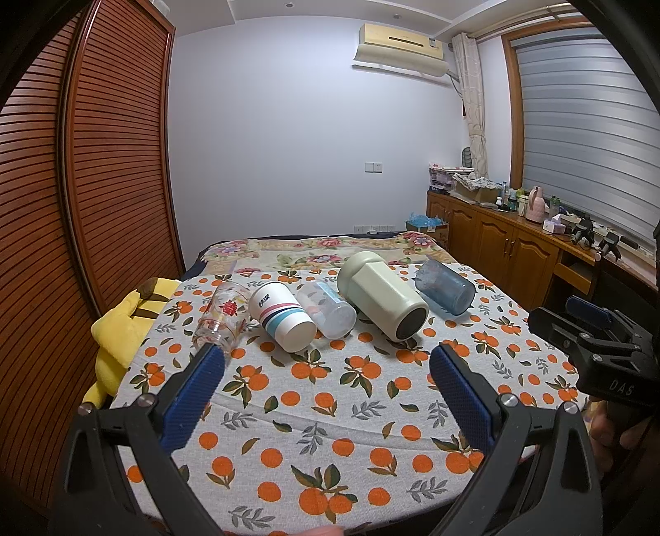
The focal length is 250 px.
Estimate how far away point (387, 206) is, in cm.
237.7
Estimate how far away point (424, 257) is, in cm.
132.1
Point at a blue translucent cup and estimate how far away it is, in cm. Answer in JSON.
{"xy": [444, 287], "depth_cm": 39.3}
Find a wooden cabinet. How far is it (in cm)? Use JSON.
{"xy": [516, 248], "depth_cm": 129.4}
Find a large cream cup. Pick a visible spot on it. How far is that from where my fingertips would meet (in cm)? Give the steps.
Where the fingertips would meet: pixel (328, 340), depth ≈ 13.1 cm
Large cream cup: pixel (382, 301), depth ≈ 33.1 cm
Forward = object depth - fingertip depth = 33.1 - 13.1 = 20.0 cm
Right of the fingertips ≈ 7.1 cm
Down from the fingertips ≈ 0.2 cm
Total distance = √(forward² + right² + down²) = √(20.0² + 7.1² + 0.2²) = 21.2 cm
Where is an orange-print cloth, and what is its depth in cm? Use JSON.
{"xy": [330, 396], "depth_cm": 25.8}
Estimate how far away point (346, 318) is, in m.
0.343
